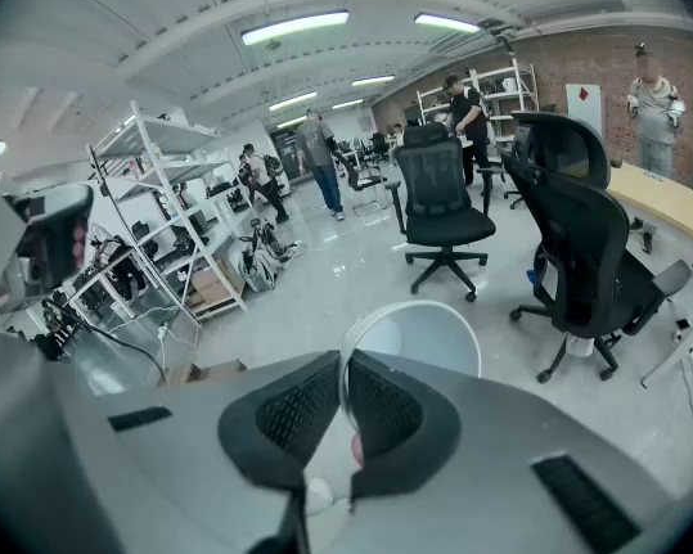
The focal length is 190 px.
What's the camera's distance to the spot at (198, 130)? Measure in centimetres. Approximately 162.9 centimetres.
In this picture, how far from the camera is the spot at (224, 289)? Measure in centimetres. Roughly 164.4 centimetres.
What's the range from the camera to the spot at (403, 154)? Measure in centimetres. Roughly 134.1 centimetres.
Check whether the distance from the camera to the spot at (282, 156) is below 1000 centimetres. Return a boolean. True
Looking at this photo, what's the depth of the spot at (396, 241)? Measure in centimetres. Somewhere near 201.0 centimetres.
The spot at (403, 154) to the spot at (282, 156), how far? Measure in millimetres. It's about 5703 millimetres.
